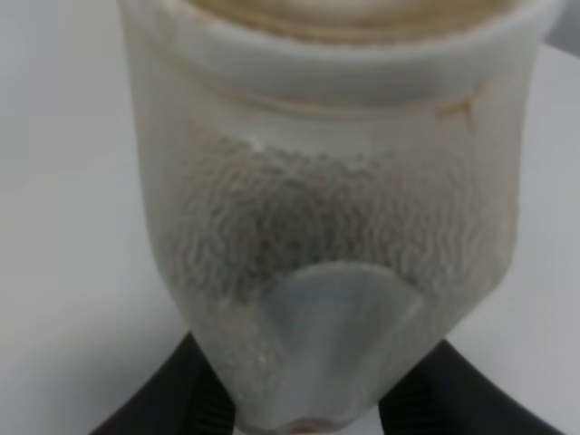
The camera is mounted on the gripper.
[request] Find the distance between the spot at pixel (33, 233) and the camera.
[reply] The distance between the lens and the spot at pixel (33, 233) is 27.1 centimetres.
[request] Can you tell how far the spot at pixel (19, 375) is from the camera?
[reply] Looking through the camera, the spot at pixel (19, 375) is about 23.0 centimetres away.
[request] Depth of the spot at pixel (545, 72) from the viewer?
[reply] Relative to the camera, the spot at pixel (545, 72) sits at a depth of 35.3 centimetres.
